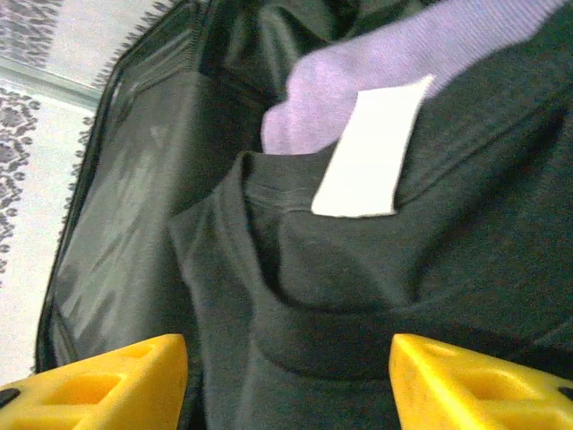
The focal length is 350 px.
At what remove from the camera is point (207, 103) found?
0.697 feet

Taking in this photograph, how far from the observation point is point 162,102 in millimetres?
305

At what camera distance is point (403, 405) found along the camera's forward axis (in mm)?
85

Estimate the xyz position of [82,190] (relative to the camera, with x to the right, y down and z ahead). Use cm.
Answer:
(-27.0, -3.8, 46.4)

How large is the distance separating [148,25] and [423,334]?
0.385 m

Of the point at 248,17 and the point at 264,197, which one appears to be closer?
the point at 264,197

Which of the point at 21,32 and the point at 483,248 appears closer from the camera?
the point at 483,248

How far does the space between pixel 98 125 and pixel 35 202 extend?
0.737ft

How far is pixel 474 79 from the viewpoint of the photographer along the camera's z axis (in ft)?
0.311

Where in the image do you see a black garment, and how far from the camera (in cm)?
(358, 287), 11.0 cm

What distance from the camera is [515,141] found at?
85 mm

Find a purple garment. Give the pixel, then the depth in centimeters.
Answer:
[430, 54], 12.6 centimeters

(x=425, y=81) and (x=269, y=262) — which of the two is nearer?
(x=425, y=81)

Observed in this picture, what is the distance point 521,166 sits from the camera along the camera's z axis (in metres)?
0.088

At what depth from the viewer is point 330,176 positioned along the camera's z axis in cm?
12.4

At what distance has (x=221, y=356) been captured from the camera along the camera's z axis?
0.159 metres

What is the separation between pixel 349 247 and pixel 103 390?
0.074 meters

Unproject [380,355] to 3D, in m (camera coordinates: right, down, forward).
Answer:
(0.028, 0.041, 0.105)

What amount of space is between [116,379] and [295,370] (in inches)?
2.44
